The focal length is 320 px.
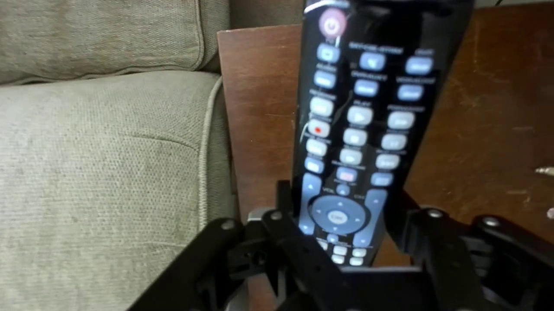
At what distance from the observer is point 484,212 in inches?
17.39

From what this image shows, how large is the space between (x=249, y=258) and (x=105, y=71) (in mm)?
502

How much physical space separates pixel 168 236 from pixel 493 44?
0.45 m

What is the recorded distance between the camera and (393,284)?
0.295 ft

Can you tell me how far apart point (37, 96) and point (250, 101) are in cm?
22.8

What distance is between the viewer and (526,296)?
0.347 feet

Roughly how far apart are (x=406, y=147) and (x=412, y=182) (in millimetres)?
333

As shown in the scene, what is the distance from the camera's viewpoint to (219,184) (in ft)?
1.19

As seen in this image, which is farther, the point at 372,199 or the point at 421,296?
the point at 372,199

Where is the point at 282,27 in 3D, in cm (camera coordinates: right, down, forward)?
(0.5, -16.3, 39.8)

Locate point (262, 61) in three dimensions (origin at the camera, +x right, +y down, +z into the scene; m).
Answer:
(-0.020, -0.120, 0.396)

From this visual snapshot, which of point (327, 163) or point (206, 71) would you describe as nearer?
point (327, 163)

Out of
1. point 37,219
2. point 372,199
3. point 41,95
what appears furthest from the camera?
point 41,95

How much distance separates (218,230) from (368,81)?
0.07 m

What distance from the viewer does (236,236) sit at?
11.2cm

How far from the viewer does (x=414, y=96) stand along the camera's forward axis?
105 millimetres

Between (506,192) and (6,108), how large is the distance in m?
0.61

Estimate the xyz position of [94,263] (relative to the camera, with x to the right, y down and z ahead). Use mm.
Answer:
(-161, 92, 276)

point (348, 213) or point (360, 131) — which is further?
point (348, 213)

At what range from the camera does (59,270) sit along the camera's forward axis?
271 millimetres

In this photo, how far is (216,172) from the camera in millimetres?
357

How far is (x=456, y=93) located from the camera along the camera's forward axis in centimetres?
41.3

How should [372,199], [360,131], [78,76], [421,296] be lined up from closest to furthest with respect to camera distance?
[421,296] < [360,131] < [372,199] < [78,76]
